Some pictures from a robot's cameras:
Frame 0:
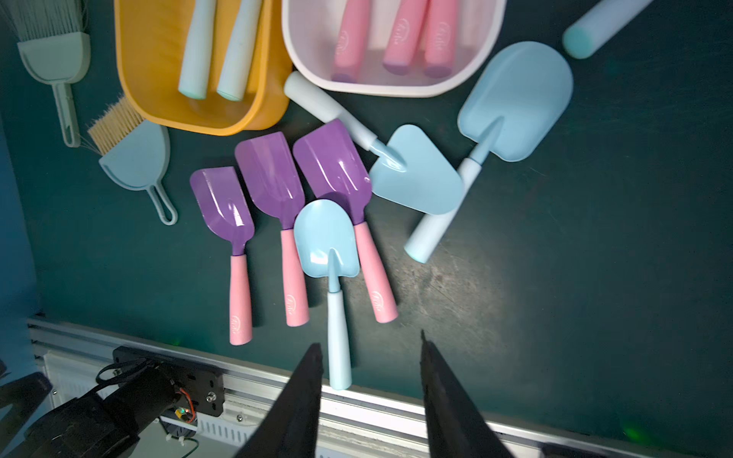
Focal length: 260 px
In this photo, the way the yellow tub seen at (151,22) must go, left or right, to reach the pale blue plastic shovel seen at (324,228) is right.
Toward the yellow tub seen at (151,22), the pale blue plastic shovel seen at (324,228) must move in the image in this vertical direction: up.
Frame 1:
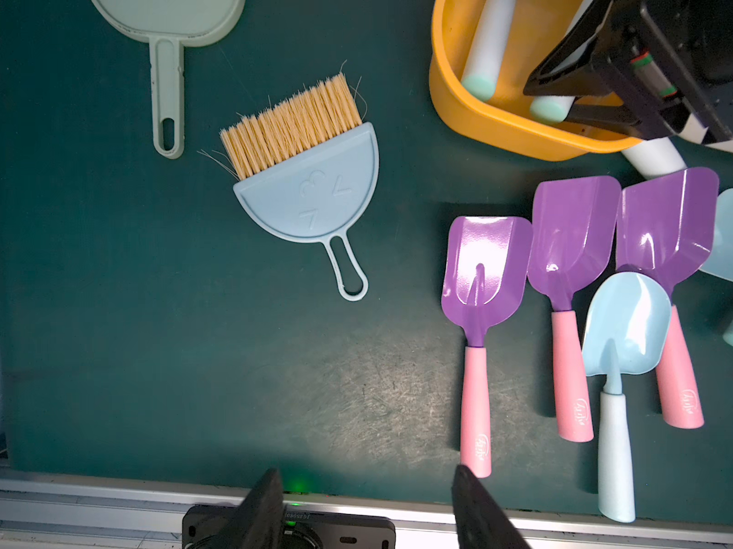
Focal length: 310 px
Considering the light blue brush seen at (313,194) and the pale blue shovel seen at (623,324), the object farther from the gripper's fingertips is the pale blue shovel.
